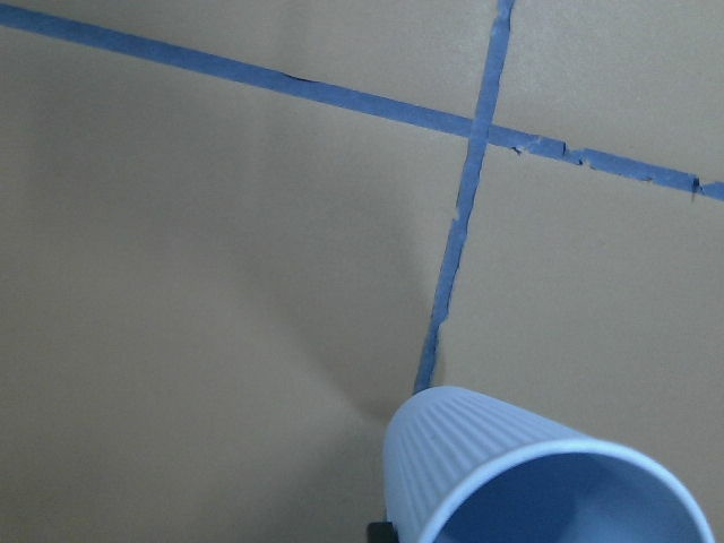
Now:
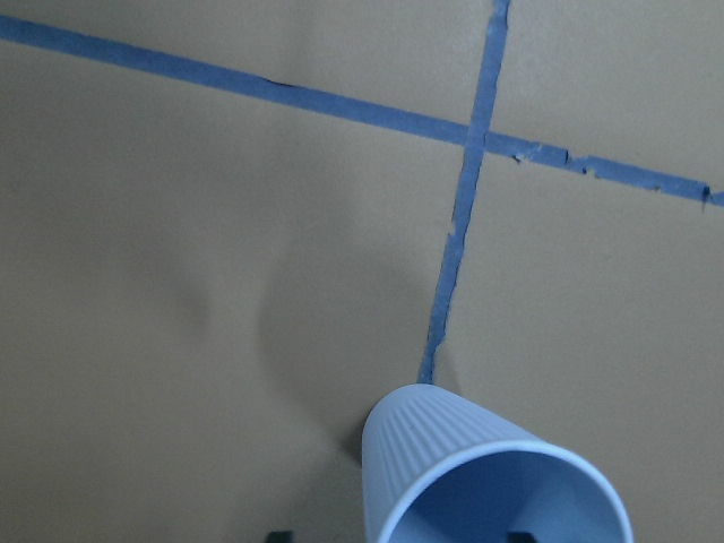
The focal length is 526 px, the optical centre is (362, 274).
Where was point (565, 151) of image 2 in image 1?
[562, 143]
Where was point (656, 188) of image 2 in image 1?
[649, 179]
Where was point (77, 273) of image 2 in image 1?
[112, 249]
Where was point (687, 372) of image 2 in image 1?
[677, 354]
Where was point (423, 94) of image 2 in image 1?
[431, 89]
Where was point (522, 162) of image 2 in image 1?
[522, 153]
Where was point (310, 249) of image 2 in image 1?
[325, 231]
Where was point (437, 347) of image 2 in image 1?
[440, 325]
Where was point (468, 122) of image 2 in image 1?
[473, 116]
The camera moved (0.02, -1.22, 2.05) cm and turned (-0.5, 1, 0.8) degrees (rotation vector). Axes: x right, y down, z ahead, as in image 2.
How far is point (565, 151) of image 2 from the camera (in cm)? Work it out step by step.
Same point in image 1: (562, 143)
Lens distortion: small
With the camera's turn undone = (562, 143) rotated by (0.5, -1, -0.8) degrees = (550, 136)
Parallax in x = 550 - 565 = -15 px
Pixels from centre = 550 - 362 = 188 px
Depth = (focal length * move right - pixels from centre * move ahead) / parallax = (526 * 0.02 - 188 * 2.05) / (-15) = (10.52 - 385.4) / (-15) = -374.88 / (-15) = 25.0 cm
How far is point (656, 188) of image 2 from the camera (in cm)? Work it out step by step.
Same point in image 1: (649, 179)
Lens distortion: small
With the camera's turn undone = (649, 179) rotated by (0.5, -1, -0.8) degrees = (636, 171)
Parallax in x = 636 - 656 = -20 px
Pixels from centre = 636 - 362 = 274 px
Depth = (focal length * move right - pixels from centre * move ahead) / parallax = (526 * 0.02 - 274 * 2.05) / (-20) = (10.52 - 561.7) / (-20) = -551.18 / (-20) = 27.6 cm
